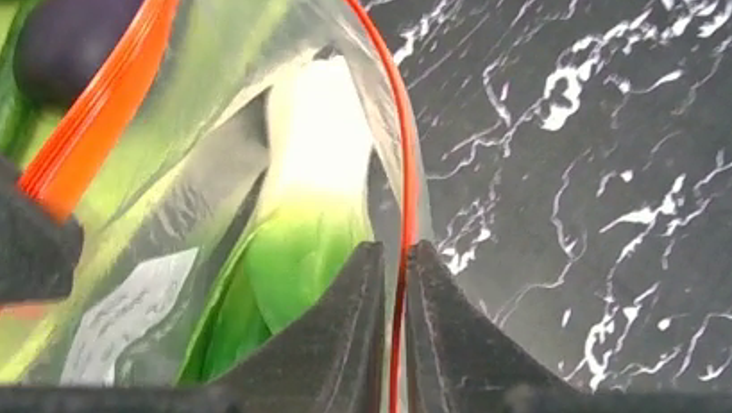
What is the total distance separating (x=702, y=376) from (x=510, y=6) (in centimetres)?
25.3

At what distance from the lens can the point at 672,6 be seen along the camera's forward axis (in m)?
0.493

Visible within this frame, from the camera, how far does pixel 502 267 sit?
17.93 inches

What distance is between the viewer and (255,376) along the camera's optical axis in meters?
0.085

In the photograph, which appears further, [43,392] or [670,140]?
[670,140]

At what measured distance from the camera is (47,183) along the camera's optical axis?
0.148 metres

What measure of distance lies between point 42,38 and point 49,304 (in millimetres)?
276

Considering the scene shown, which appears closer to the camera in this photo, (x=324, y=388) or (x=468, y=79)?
(x=324, y=388)

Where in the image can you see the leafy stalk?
(314,202)

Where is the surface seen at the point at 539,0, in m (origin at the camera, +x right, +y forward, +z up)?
(0.112, 0.488, 0.133)

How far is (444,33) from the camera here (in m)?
0.480

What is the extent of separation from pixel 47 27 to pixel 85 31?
0.78 inches

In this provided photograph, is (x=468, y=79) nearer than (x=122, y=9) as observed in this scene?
No

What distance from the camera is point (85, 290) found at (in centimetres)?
16.5

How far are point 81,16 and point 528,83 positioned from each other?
0.855 ft

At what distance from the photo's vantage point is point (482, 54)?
18.87 inches

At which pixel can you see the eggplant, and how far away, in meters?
(90, 6), 0.397 meters

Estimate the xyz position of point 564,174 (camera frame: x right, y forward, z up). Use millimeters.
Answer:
(121, 468, 20)

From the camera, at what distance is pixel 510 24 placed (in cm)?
48.4
